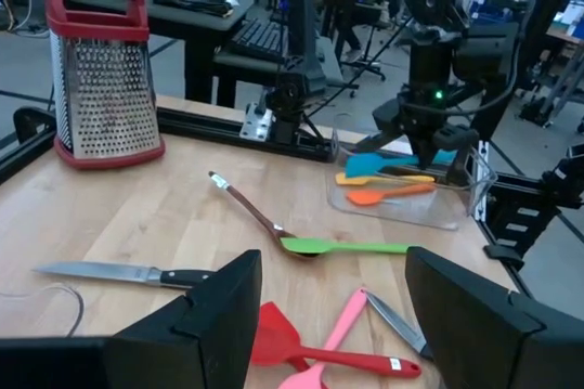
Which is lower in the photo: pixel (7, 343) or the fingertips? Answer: pixel (7, 343)
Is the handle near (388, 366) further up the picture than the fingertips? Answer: nope
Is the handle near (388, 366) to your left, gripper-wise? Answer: nope
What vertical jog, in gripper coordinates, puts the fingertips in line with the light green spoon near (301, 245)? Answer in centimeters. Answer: 15.6 centimeters down
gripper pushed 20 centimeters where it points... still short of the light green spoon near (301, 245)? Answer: yep
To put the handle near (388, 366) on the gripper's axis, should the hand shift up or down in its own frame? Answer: down
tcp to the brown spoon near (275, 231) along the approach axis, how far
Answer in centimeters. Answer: roughly 33.5 centimeters
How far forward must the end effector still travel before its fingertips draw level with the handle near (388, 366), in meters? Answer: roughly 0.166 meters
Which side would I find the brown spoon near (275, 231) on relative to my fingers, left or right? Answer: left
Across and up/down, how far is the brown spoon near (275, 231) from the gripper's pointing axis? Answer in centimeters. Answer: 4.3 centimeters left; 14.8 centimeters down
